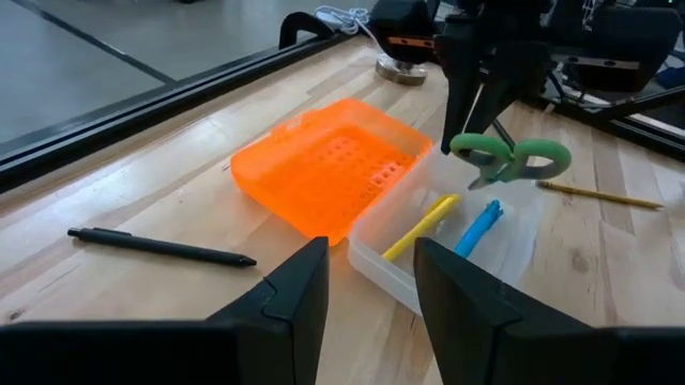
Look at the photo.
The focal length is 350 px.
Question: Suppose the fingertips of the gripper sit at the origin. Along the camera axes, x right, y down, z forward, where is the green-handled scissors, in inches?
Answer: (3.8, -1.7, 5.1)

